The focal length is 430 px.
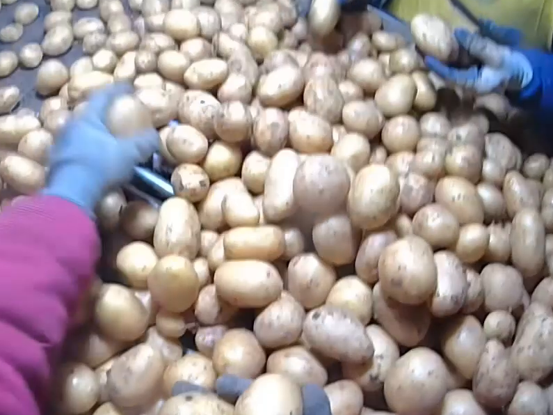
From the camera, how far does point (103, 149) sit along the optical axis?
14.49 inches

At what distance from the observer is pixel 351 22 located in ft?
2.214

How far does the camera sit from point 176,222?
0.425 m

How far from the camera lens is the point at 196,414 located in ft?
0.856

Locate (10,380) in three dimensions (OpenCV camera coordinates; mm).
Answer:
(-168, 108, 217)

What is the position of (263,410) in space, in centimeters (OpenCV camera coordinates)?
(-0.4, 12.6, 24.9)

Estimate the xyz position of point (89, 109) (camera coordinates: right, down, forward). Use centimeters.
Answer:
(-17.6, -10.3, 38.6)

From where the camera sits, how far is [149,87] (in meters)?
0.511

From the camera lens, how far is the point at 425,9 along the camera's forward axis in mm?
750

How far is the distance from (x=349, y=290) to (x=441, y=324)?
102 mm

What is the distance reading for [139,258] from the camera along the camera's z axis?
414 mm

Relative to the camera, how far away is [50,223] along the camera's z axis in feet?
0.951

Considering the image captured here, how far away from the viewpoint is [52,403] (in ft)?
1.050

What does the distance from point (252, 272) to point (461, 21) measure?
0.643 meters
